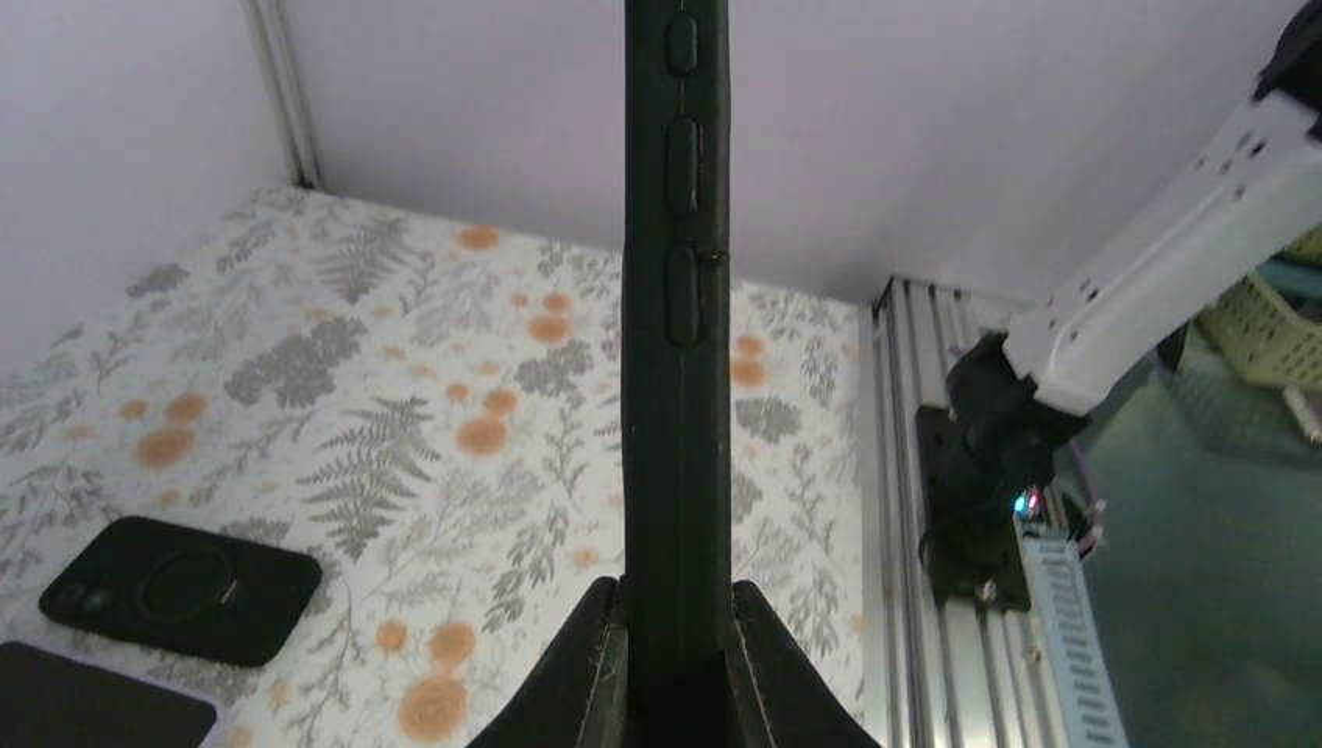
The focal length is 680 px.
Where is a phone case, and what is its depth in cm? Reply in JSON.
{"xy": [186, 591], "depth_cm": 42.8}
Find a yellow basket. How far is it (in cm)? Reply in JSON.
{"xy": [1269, 342], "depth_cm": 68.9}
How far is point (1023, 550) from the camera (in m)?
0.53
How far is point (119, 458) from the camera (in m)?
0.50
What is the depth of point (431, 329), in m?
0.64
